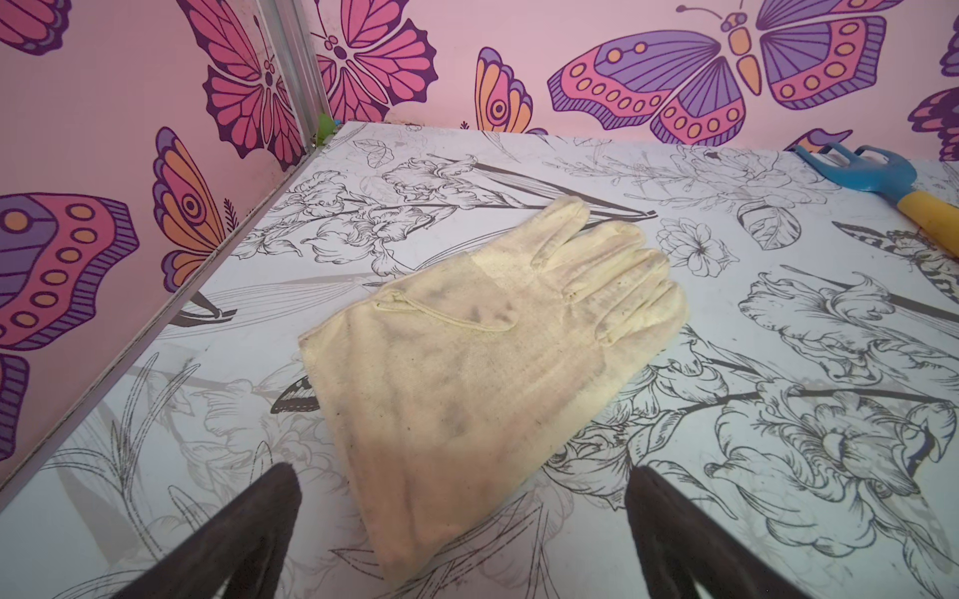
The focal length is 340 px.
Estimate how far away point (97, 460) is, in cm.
16.6
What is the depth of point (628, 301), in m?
0.211
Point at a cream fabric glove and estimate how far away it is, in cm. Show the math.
Position in the image: (461, 371)
Edge pixels: (344, 462), (667, 272)
Apparent size = √((667 - 344)² + (462 - 272)²) = 375 px
True size ≈ 21.8 cm
Depth = focal length · true size / apparent size = 340 · 21.8 / 375 = 19.8 cm
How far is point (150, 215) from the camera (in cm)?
27.0
